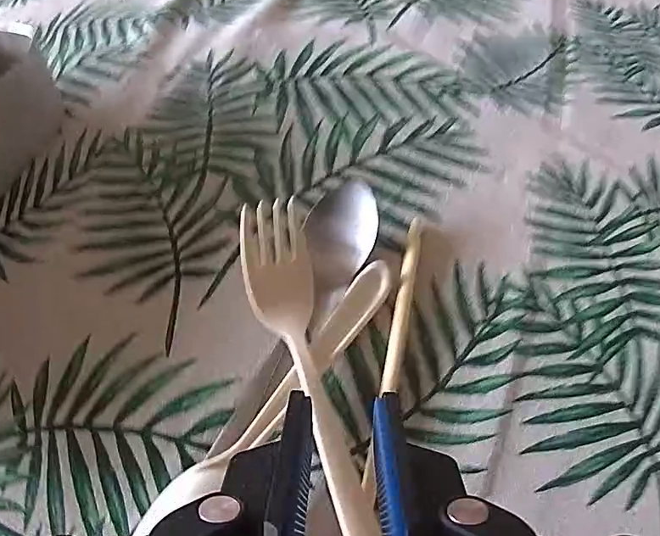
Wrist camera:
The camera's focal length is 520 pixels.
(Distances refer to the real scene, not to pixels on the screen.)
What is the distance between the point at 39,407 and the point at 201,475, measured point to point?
The distance is about 7.6 cm.

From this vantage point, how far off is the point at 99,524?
Estimated at 15.6 cm.

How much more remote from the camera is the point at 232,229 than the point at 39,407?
Depth difference is 4.2 cm.

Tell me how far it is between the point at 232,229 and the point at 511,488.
Looks like 15.1 cm.

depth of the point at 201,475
It's roughly 16.0 cm from the lens.

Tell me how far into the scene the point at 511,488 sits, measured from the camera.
Maybe 16.1 cm.

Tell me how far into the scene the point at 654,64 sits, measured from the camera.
29.4 cm or so.

